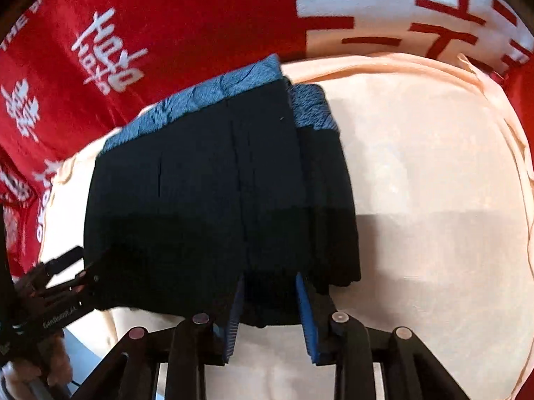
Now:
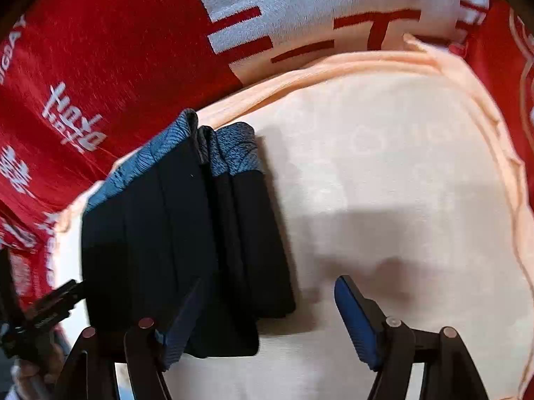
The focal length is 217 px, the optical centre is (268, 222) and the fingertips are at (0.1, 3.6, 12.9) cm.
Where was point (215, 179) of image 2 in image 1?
[299, 130]
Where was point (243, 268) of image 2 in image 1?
[326, 222]
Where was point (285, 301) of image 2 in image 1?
[351, 268]
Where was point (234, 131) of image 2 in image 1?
[313, 91]
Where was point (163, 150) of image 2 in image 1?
[242, 87]
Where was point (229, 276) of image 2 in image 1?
[315, 226]
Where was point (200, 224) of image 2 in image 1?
[287, 170]
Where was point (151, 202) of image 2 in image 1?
[215, 142]
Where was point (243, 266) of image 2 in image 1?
[326, 219]
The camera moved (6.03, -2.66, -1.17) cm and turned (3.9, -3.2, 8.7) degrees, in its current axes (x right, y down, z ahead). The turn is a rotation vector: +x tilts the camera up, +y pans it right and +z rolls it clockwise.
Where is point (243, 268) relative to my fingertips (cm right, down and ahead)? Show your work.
In image 1: (326, 222)
Lens distortion: small
With the camera's turn undone = (326, 222) rotated by (-3.9, 3.2, -8.7) degrees = (340, 227)
Shift in x = 340 - 243 = 97 px
Pixels from centre = 340 - 268 = 72 px
Depth = (focal length · move right - pixels from centre · move ahead) / shift = (217 · 6.03 - 72 · (-1.17)) / 97 = (1308.51 - (-84.24)) / 97 = 1392.75 / 97 = 14.4 cm
Right of the camera = (x - centre x) · depth / focal length = (243 - 268) · 14.4 / 217 = -1.7 cm
Down from the camera = (y - centre y) · depth / focal length = (268 - 222) · 14.4 / 217 = 3.1 cm
Offset = (right, down, depth) - fingertips = (-1.7, 3.1, 14.4) - (0.1, 3.6, 12.9) = (-1.8, -0.5, 1.5) cm
Between the fingers? maybe
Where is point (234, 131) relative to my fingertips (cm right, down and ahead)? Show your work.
In image 1: (313, 91)
Lens distortion: too large to triangulate
Estimated depth ≈ 16.5 cm
Right of the camera ≈ -2.8 cm
Down from the camera ≈ -7.5 cm
Offset = (right, down, depth) - fingertips = (-2.8, -7.5, 16.5) - (0.1, 3.6, 12.9) = (-2.9, -11.1, 3.6) cm
Between the fingers? no
